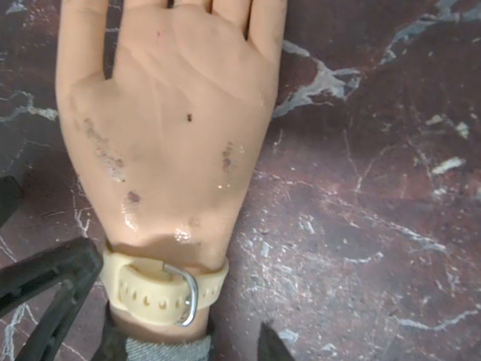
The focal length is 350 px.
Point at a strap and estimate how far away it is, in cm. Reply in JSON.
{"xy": [147, 287], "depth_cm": 13.5}
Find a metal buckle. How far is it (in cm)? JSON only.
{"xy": [185, 275], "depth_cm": 13.7}
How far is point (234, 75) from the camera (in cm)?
13.3
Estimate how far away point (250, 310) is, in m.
0.178
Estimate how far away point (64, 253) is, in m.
0.130
